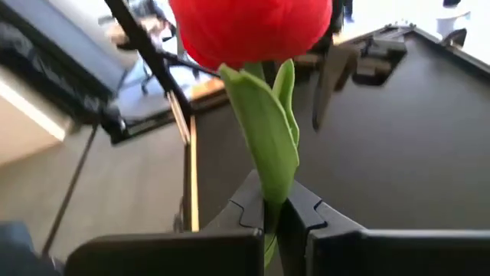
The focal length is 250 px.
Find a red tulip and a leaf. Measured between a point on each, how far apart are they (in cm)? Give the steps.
Red tulip: at (237, 31), depth: about 7.2 cm
Leaf: at (257, 107), depth: about 7.2 cm
Difference across the image: about 2.3 cm
Depth difference = 7.2 - 7.2 = 0.0 cm
Straight-line distance = sqrt(difference across the image^2 + depth difference^2) = sqrt(2.3^2 + 0.0^2) = 2.3 cm
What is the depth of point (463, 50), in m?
0.62
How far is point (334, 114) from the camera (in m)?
0.63
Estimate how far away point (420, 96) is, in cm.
58.5
